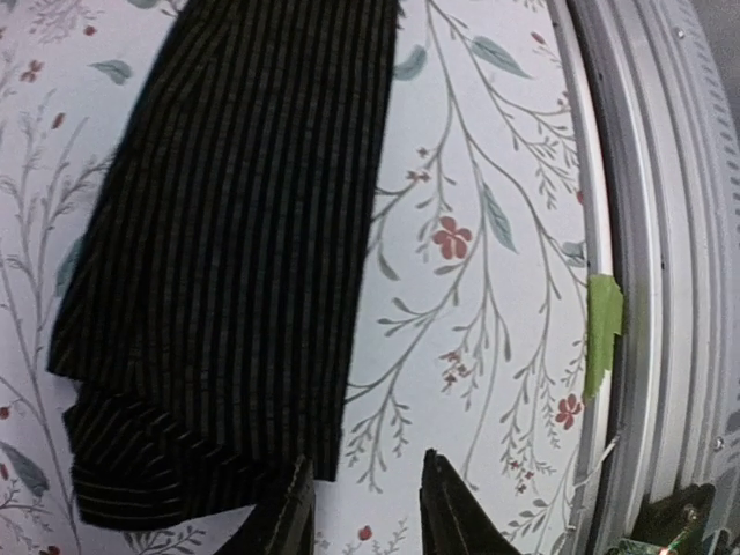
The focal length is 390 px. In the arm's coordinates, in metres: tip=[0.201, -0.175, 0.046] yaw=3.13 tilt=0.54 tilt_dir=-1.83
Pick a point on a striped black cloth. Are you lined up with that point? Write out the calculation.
Striped black cloth: at (204, 330)
Spot straight below the gripper: (350, 422)
Gap right in the picture ~ -0.047 m
Gap up in the picture ~ 0.035 m
Picture right, in the arm's axes = (cos(yaw), sin(yaw)) = (cos(3.13), sin(3.13)) = (-1.000, 0.012)
Picture up, in the arm's axes = (-sin(yaw), cos(yaw)) = (-0.012, -1.000)
Move = gap right * picture right + gap up * picture up = -0.047 * (-1.000, 0.012) + 0.035 * (-0.012, -1.000) = (0.047, -0.036) m
Goal = tip + move = (0.201, -0.175) + (0.047, -0.036) = (0.248, -0.211) m
Distance to move = sqrt(0.047**2 + (-0.036)**2) = 0.059 m
Lined up (within 0.02 m)? 0.059 >= 0.02, so no
